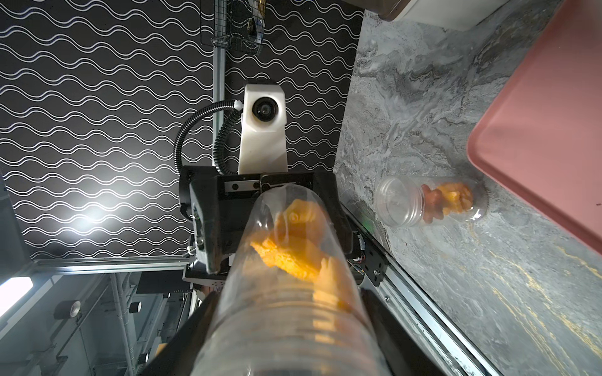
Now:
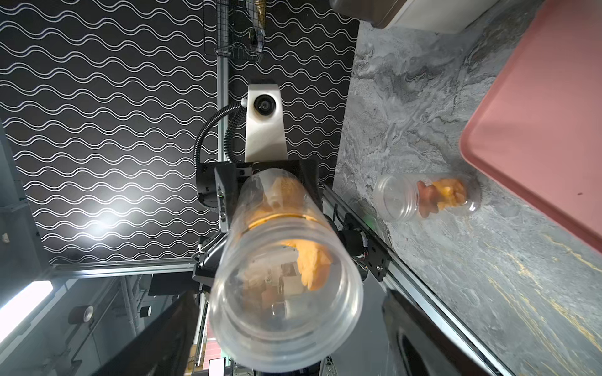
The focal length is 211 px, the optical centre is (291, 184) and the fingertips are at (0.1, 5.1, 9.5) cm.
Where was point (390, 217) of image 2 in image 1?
[392, 222]
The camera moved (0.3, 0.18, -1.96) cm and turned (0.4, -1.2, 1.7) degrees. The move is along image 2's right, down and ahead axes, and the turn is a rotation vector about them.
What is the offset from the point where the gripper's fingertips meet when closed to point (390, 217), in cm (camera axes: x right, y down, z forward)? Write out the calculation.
Match in image 1: (392, 222)
Lens distortion: small
Without the rotation = (392, 222) rotated by (-0.4, 1.2, -1.7) degrees = (399, 221)
Parallax in x = 399 - 390 = 9 px, too small to triangulate
Depth: about 29.3 cm
Right of the camera: about 13.8 cm
Down from the camera: about 4.3 cm
Offset = (right, down, depth) - fingertips = (13.8, 4.3, 29.3) - (0.1, 5.1, 9.5) = (13.7, -0.8, 19.8) cm
Is that point where the fingertips would close? no
